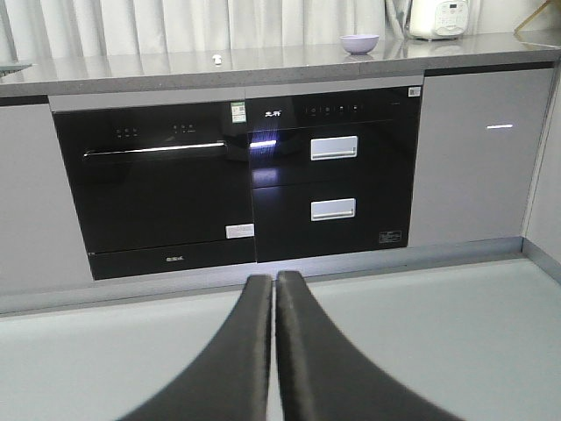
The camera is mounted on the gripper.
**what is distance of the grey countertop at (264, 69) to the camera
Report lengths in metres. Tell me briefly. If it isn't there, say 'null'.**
Approximately 1.34 meters.

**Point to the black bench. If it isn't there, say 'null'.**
null

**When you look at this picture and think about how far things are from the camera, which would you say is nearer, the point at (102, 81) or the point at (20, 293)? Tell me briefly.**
That would be the point at (102, 81).

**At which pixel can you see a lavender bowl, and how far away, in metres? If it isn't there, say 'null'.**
(359, 42), 1.47 meters

